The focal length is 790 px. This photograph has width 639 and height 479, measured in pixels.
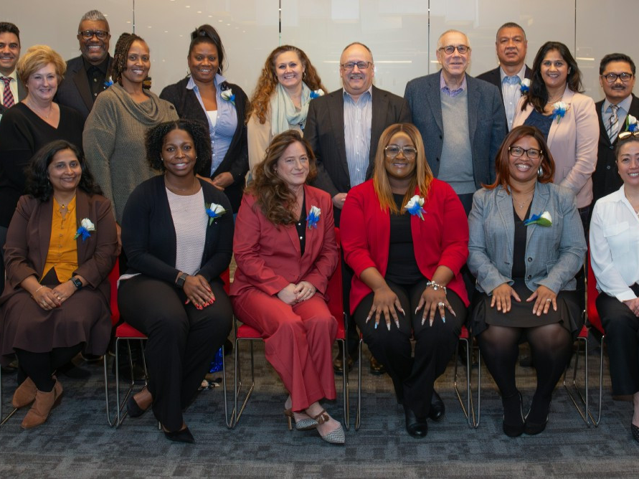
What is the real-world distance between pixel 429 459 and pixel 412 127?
5.20ft

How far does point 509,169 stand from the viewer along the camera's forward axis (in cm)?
385

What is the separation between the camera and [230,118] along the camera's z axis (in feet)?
15.7

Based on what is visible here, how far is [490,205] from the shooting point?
3873mm

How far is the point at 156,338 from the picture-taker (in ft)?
11.9

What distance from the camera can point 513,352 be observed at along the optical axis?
3606 mm

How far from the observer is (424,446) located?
3513 millimetres

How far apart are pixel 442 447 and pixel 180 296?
1433mm

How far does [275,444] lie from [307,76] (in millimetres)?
2363

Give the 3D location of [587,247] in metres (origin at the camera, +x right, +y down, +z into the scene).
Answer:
(1.36, 0.04, 3.92)

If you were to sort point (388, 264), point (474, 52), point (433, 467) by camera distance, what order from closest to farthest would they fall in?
point (433, 467)
point (388, 264)
point (474, 52)

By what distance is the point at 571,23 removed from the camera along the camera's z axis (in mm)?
6534

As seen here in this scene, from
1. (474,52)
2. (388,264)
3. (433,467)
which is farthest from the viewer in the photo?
(474,52)

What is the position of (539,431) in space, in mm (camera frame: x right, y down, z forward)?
(1019, 889, 3584)

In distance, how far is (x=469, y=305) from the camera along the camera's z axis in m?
3.94

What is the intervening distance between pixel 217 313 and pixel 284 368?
1.46ft

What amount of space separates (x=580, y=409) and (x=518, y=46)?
2.21 meters

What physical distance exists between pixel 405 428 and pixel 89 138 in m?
2.31

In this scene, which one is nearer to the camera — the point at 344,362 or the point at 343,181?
the point at 344,362

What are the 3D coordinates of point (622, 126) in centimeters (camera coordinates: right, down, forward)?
(179, -67, 454)

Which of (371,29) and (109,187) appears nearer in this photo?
(109,187)

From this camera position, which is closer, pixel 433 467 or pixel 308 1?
pixel 433 467

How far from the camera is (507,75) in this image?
4878mm
